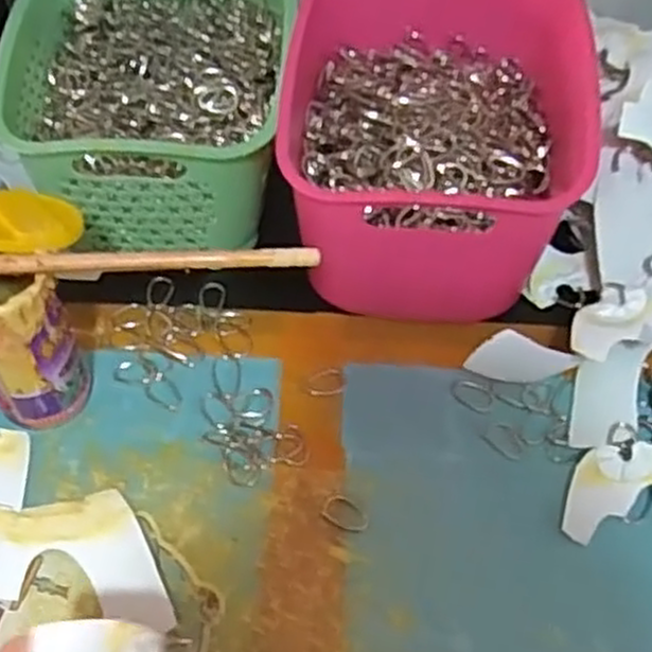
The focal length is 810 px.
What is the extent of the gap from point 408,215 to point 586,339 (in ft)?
0.475

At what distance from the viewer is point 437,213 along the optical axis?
1.853 feet

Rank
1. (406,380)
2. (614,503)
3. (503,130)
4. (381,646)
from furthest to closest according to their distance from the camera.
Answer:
1. (503,130)
2. (406,380)
3. (614,503)
4. (381,646)

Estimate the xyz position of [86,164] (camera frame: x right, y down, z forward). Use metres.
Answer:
(-0.170, -0.112, 0.575)

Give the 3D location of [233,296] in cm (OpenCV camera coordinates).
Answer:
(-7.0, -2.1, 60.7)

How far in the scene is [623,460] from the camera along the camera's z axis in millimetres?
499

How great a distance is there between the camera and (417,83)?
24.12 inches

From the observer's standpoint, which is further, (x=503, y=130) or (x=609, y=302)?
(x=503, y=130)

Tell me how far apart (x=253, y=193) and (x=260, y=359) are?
0.114m

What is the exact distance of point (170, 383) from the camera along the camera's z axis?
1.772 ft

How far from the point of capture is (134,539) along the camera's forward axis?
1.509 feet

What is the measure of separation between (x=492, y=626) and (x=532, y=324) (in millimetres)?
223

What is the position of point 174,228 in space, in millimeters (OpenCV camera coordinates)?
(-104, -65, 553)

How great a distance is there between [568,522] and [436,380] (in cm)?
12.3

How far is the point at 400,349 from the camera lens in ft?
1.840

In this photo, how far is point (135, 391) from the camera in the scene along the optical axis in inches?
20.99

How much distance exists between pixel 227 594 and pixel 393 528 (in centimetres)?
10.7

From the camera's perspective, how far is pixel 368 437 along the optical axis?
51.3 centimetres

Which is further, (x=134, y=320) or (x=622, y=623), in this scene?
(x=134, y=320)

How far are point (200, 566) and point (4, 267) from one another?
203mm

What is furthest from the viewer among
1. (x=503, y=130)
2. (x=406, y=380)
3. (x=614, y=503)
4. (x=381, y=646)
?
(x=503, y=130)

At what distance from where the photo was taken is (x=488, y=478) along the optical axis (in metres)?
0.500
